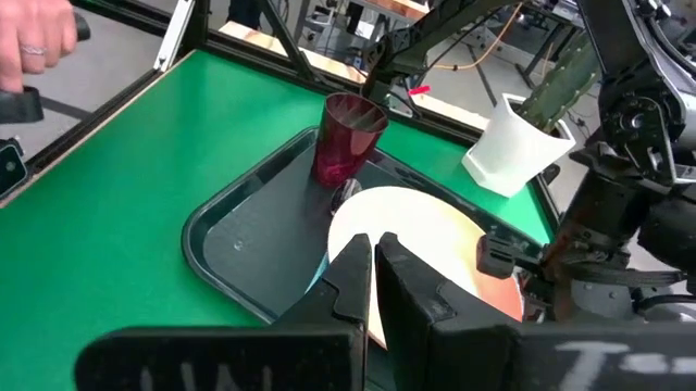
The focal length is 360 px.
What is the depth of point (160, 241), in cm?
37.1
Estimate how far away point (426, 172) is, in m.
0.623
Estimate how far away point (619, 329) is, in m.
0.036
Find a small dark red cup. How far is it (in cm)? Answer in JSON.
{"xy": [346, 140], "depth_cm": 44.2}
